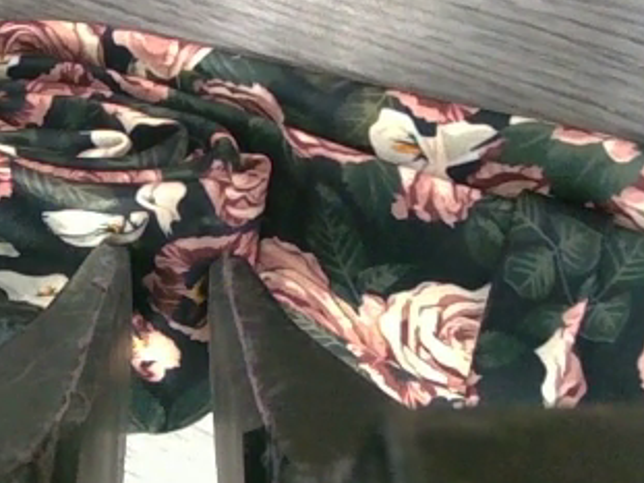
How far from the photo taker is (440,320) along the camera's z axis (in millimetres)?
137

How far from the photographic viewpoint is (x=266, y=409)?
83mm

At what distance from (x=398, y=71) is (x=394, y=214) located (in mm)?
21

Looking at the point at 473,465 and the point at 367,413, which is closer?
the point at 473,465

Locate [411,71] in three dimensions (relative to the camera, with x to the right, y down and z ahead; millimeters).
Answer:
(13, -25, 135)

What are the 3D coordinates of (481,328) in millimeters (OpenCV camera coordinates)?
(22, 12, 134)

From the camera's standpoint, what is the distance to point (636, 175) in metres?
0.12

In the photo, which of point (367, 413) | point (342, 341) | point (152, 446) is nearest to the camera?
point (367, 413)

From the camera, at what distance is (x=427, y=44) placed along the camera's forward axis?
0.434 feet

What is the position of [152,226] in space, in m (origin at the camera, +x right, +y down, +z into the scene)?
(-0.026, -0.002, 0.133)

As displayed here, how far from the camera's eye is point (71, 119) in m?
0.14

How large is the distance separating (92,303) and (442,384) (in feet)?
0.18

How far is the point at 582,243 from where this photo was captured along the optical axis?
127 millimetres

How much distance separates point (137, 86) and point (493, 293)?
6.9 centimetres

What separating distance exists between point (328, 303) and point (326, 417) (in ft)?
0.21

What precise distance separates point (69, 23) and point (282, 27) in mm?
44

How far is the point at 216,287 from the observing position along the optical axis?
0.13 meters

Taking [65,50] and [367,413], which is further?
[65,50]

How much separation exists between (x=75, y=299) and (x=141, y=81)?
52mm

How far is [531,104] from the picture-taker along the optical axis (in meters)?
0.13

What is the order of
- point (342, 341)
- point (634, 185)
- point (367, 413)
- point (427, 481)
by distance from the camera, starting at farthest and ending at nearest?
point (342, 341) > point (634, 185) > point (367, 413) > point (427, 481)

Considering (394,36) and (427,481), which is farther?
(394,36)

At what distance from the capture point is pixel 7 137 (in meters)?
0.14
